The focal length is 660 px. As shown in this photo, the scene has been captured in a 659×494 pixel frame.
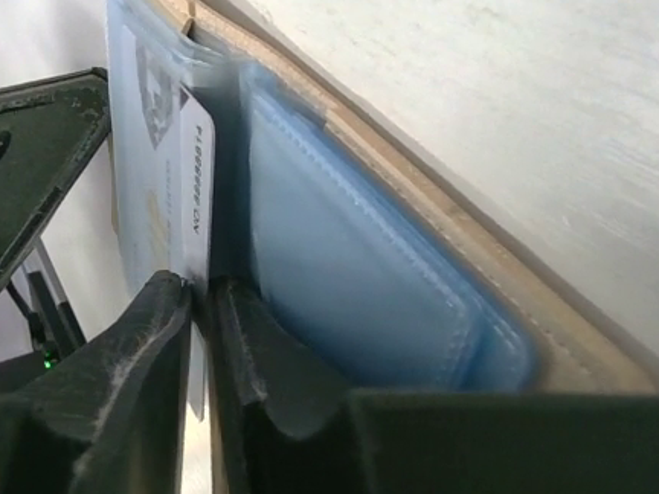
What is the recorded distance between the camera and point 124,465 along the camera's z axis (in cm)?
5.9

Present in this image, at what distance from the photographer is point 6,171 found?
18.6 centimetres

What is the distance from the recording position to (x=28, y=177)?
0.617 ft

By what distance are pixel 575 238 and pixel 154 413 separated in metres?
0.06

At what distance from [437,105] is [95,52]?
0.17 meters

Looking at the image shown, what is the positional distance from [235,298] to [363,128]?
4.1 centimetres

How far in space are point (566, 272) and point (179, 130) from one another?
0.09m

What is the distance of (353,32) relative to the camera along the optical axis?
10.0 centimetres

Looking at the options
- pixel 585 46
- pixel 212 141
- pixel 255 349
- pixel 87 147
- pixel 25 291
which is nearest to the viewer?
pixel 585 46

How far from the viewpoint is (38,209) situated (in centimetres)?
19.2

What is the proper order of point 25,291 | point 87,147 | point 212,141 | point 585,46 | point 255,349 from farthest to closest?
point 25,291 > point 87,147 > point 212,141 > point 255,349 > point 585,46

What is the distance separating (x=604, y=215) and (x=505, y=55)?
0.069ft

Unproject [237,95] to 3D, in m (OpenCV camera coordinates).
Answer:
(-0.018, -0.030, 0.128)

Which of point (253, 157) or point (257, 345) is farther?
point (253, 157)

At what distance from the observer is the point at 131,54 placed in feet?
0.52

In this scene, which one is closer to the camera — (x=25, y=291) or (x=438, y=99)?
(x=438, y=99)

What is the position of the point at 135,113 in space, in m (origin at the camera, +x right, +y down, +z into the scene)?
(-0.050, -0.035, 0.164)

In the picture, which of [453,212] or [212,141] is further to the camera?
[212,141]

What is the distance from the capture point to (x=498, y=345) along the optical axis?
0.09 meters

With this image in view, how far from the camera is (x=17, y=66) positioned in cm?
35.8

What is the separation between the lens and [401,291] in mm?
98

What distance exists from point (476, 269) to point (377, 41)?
35 millimetres

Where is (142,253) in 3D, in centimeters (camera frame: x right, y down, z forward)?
(-5.5, 0.2, 18.8)
